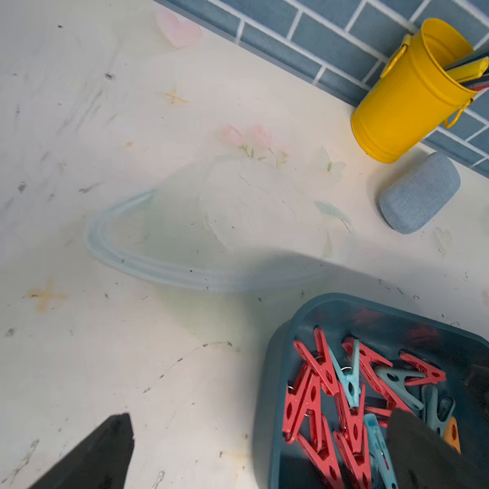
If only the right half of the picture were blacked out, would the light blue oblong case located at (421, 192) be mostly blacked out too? yes
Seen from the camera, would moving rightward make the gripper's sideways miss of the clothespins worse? no
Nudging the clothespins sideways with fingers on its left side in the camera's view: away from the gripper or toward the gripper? away from the gripper
